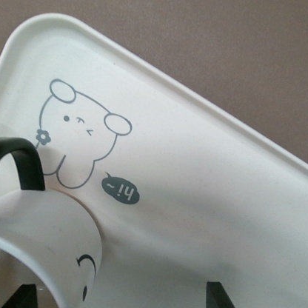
> I need the offset from my fingertips to the tray @ (257, 200) along my own left/right, up/down and forward/back axes. No need to be exact.
Right by 0.09 m, up by 0.05 m and forward by 0.04 m
> How far left or right should I steer the arm to line up with the cup @ (13, 274)? No need to be exact.
Left by 0.09 m
> How far to go forward till I'm level with the cup @ (13, 274)? No need to be exact.
Approximately 0.05 m
